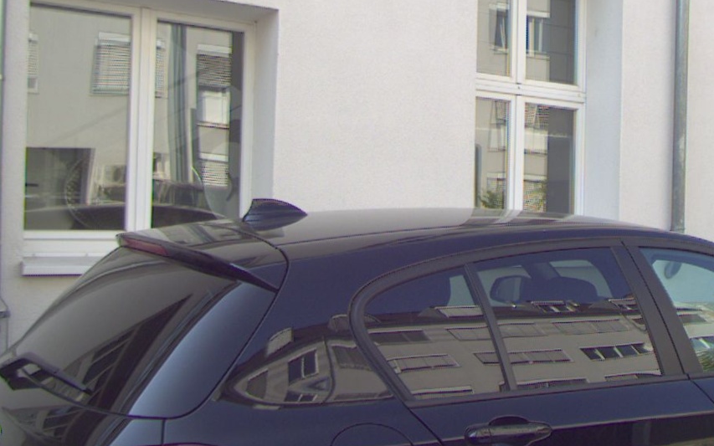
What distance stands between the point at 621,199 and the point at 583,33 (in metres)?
1.31

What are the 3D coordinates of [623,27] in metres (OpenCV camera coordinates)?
(2.04, -1.44, 6.18)

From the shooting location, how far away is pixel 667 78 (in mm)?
6368

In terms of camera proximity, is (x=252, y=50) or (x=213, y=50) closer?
(x=252, y=50)

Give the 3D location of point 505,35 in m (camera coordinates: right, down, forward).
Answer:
(1.13, -1.37, 6.16)

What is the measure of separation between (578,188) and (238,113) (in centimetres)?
284

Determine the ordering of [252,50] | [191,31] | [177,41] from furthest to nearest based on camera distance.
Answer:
[177,41], [191,31], [252,50]

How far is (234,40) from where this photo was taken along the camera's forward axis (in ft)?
17.1

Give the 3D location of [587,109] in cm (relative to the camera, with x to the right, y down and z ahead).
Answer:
(182, -86, 640)

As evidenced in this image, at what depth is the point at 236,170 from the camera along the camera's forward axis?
522 centimetres

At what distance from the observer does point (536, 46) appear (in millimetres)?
7338

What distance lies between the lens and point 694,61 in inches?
260

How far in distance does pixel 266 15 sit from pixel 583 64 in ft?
9.21

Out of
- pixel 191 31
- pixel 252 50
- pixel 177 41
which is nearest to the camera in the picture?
pixel 252 50

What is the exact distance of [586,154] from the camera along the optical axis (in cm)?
640

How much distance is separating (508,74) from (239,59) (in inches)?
83.7

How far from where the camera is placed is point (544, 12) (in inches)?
277

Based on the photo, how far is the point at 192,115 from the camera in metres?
8.99

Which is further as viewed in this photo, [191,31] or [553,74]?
[553,74]

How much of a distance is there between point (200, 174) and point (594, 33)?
320 cm

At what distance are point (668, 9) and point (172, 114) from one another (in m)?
5.10

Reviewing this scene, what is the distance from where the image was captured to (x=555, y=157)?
737cm
